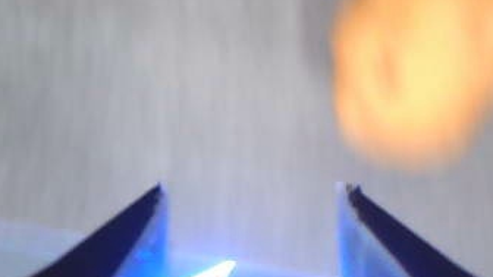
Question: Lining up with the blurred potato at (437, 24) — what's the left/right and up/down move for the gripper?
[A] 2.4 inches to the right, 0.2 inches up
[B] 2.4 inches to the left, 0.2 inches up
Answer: [A] 2.4 inches to the right, 0.2 inches up

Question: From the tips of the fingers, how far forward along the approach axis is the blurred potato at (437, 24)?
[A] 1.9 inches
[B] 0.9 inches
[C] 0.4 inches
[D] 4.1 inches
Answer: [D] 4.1 inches

